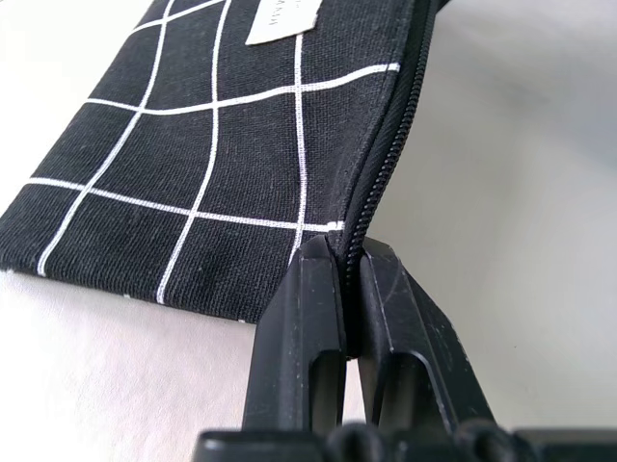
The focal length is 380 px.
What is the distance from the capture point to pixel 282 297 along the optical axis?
71 mm

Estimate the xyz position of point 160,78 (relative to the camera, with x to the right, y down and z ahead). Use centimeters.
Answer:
(-6.5, -6.8, 16.6)

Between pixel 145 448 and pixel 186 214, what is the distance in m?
0.077

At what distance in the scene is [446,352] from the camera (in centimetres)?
6.2

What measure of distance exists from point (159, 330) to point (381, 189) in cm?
9.8

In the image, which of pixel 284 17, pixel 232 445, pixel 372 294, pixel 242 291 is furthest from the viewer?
pixel 284 17

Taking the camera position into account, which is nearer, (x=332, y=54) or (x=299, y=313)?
(x=299, y=313)

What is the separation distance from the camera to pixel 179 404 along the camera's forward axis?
125 millimetres

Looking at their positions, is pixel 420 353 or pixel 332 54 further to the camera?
pixel 332 54

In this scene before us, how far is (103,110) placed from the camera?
162 millimetres

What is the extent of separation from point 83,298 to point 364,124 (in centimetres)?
12.2

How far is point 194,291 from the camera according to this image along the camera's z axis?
11.8cm

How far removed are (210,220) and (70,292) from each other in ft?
0.217

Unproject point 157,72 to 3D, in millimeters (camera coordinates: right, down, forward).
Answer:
(-67, -71, 168)

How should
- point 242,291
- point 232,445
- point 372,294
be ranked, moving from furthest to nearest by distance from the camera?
point 242,291 → point 372,294 → point 232,445

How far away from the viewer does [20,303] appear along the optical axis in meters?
0.141

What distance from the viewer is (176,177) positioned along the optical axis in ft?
0.459

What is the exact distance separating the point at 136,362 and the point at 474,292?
0.393ft

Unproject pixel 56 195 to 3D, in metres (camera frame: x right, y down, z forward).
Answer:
(-0.096, -0.014, 0.142)

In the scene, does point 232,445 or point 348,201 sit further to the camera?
point 348,201

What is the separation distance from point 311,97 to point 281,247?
0.054 meters

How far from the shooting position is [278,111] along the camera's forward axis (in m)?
0.137

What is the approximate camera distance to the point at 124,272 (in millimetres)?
125
